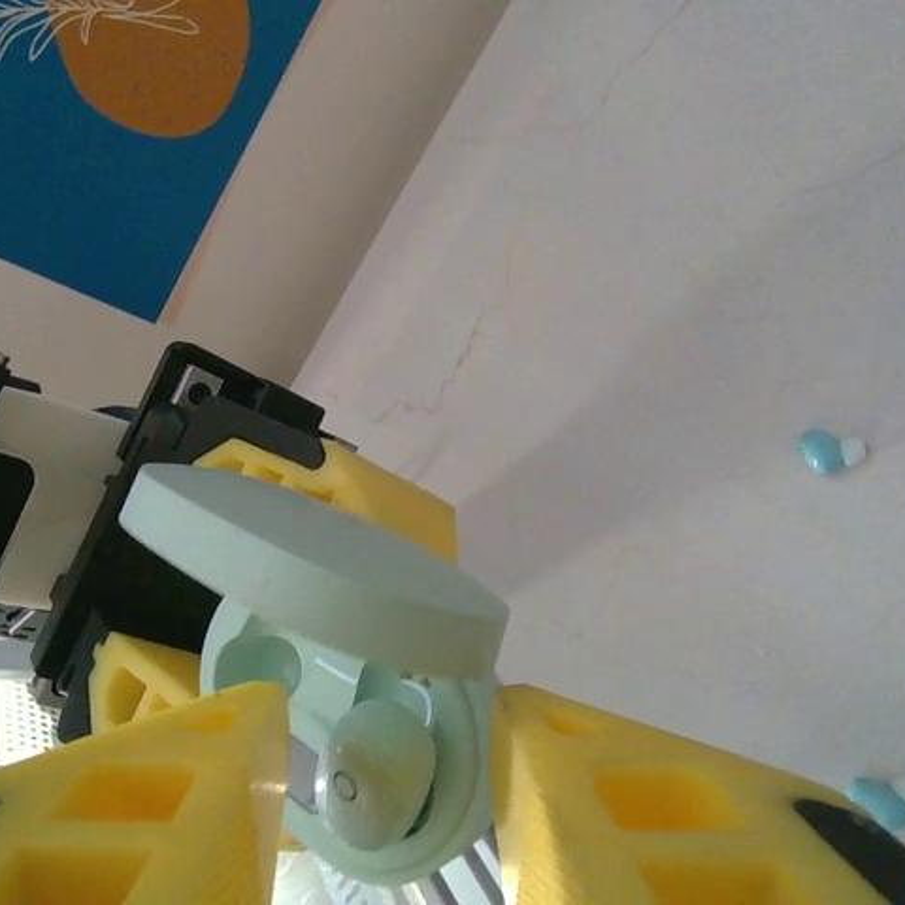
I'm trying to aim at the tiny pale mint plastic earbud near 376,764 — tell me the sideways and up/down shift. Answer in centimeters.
Left by 0.2 cm, down by 1.0 cm
